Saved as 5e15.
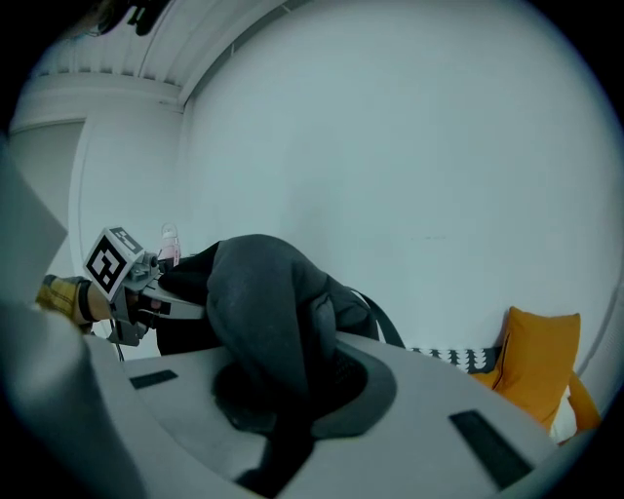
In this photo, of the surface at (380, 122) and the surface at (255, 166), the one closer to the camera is the surface at (380, 122).
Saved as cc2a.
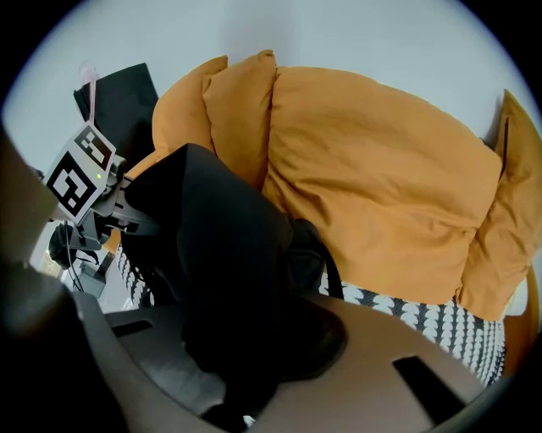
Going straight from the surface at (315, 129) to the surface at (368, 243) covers 7.1 inches.
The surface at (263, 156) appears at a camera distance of 10.5 inches.
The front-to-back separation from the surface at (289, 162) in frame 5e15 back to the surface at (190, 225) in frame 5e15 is 20.3 inches.
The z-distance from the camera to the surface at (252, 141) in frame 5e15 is 22.3 inches.
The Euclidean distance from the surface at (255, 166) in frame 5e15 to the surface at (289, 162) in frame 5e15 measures 7.4 inches.
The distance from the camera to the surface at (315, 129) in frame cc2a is 6.2 inches.
